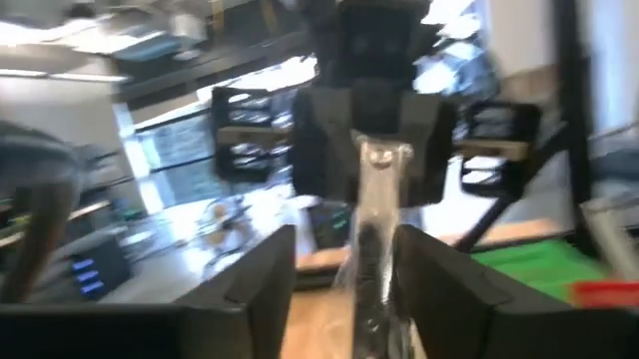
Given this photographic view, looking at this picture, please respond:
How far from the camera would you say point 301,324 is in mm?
587

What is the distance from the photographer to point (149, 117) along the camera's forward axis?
4716 mm

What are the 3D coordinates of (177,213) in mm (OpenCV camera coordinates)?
(-2046, 444, 4569)

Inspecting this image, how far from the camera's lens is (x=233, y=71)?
4508mm

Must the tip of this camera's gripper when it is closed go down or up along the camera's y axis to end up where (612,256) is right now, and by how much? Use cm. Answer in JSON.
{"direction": "down", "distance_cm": 9.4}

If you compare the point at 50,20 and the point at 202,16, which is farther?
the point at 202,16

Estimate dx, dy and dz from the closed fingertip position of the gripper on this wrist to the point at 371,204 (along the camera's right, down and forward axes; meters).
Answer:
(0.008, -0.011, 0.009)

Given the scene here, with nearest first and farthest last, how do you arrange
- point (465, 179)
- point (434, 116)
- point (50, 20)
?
point (434, 116) → point (465, 179) → point (50, 20)

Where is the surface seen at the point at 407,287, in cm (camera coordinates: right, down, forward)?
(2.5, 3.1, 9.4)

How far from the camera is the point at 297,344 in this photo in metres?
0.54

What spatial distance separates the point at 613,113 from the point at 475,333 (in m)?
4.27

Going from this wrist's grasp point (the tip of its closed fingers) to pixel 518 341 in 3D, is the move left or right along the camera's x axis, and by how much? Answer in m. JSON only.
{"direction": "right", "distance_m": 0.021}

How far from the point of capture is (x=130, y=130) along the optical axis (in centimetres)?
461.3

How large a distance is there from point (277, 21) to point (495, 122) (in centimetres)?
465.1

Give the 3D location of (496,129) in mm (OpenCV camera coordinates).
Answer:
(100, -31, 184)

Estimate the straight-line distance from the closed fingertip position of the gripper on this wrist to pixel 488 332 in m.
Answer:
0.06

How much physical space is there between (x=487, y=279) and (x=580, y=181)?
23.69 inches

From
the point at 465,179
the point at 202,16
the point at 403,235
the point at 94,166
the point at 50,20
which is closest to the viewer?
the point at 403,235

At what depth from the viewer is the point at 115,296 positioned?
9.973 feet

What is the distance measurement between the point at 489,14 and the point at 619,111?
166.0 cm

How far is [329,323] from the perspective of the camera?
56.6cm

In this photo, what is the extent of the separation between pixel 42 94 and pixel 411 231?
526.5 centimetres

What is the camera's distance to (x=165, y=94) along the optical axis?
15.293ft

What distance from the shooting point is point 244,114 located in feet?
0.61

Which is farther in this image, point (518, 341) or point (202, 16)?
point (202, 16)

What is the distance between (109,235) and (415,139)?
12.938 ft

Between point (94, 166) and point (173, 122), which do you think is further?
point (173, 122)
